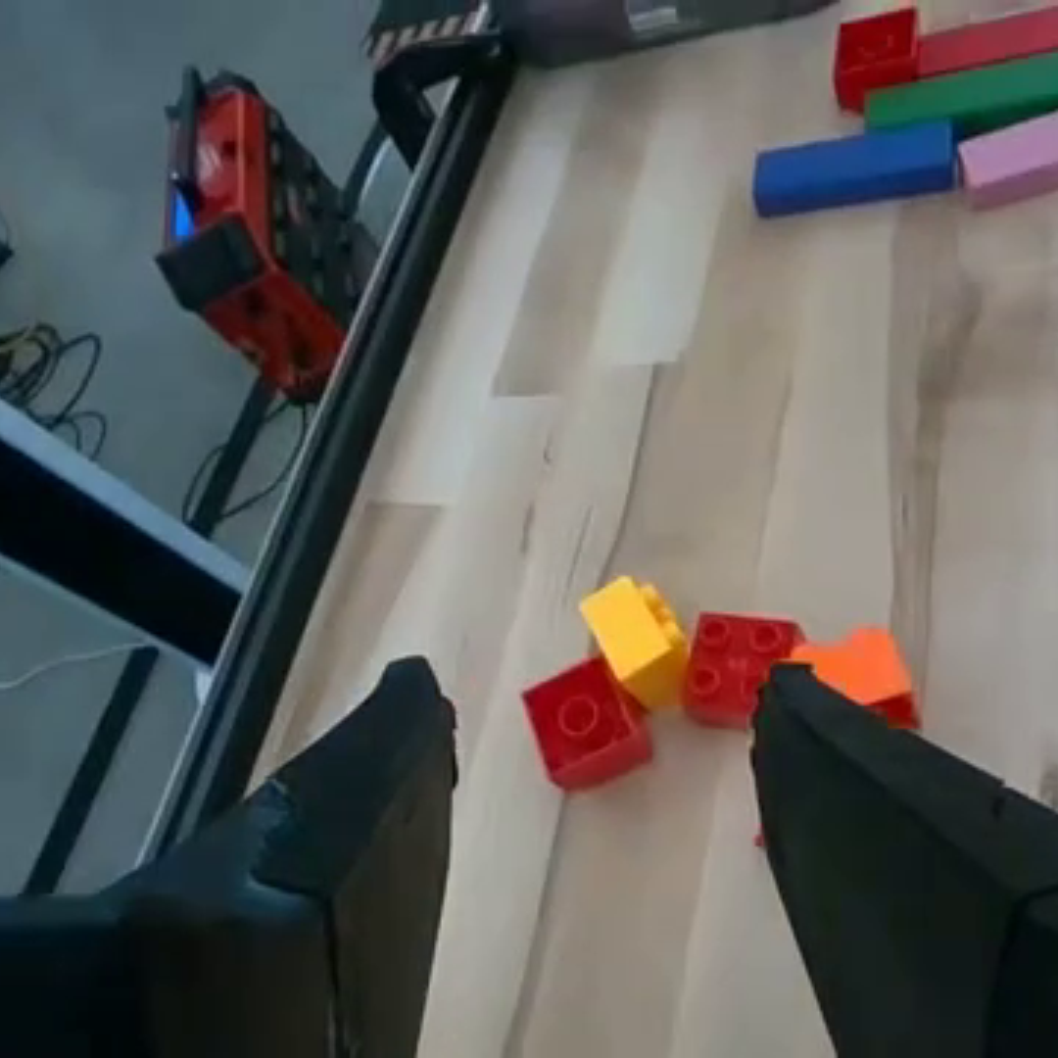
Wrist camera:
Quick question, how long is the yellow block at pixel (x=624, y=612)?

4.2 centimeters

Find the true width of the yellow block at pixel (x=624, y=612).

2.4 centimeters

Is it the yellow block at pixel (x=624, y=612) or the green block at pixel (x=991, y=98) that's farther from the camera?

The green block

how far the yellow block at pixel (x=624, y=612) from the green block at pixel (x=991, y=98)

24.5 centimeters

